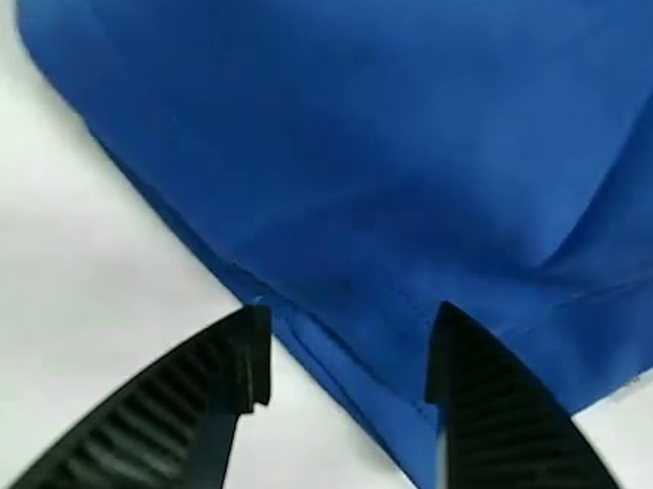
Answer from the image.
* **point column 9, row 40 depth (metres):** 0.140
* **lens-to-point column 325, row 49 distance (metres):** 0.143
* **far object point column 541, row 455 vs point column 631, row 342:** point column 631, row 342
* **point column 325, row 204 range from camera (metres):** 0.158
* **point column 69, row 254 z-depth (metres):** 0.160
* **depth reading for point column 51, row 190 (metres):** 0.153
